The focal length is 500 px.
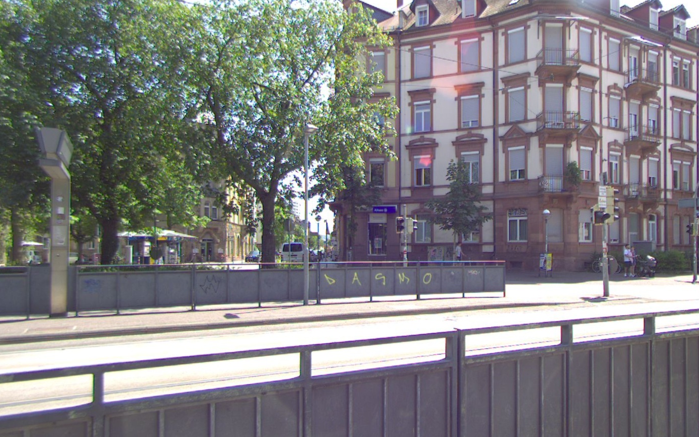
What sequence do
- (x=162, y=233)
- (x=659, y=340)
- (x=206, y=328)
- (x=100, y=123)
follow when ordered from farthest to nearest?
(x=162, y=233) > (x=100, y=123) > (x=206, y=328) > (x=659, y=340)

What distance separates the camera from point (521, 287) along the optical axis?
16.5 metres

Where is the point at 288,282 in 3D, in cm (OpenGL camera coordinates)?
(-143, -147, -1198)

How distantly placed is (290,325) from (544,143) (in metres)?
25.2

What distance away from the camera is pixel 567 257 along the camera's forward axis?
29.2m

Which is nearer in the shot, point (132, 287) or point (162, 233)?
point (132, 287)

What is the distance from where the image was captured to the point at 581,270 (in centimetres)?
2754

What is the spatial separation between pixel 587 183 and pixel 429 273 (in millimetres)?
21464

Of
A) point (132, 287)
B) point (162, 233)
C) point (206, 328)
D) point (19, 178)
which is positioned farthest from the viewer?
point (162, 233)

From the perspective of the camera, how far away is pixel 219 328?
9102mm

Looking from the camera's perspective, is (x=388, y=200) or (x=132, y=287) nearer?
(x=132, y=287)

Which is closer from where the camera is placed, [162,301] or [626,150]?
[162,301]

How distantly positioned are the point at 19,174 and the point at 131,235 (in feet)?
105

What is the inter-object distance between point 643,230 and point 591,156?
703cm

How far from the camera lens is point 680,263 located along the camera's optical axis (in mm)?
29842

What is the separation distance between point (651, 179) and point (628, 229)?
14.3 feet

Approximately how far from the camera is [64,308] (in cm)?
1019

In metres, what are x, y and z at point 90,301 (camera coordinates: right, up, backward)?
(-5.09, -1.59, -10.36)

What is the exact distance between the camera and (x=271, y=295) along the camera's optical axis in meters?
11.8

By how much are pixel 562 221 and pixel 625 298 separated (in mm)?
16953

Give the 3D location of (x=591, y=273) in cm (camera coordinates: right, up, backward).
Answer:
(1301, -281, -2549)

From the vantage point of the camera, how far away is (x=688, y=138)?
114 feet

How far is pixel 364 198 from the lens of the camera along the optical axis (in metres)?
31.2
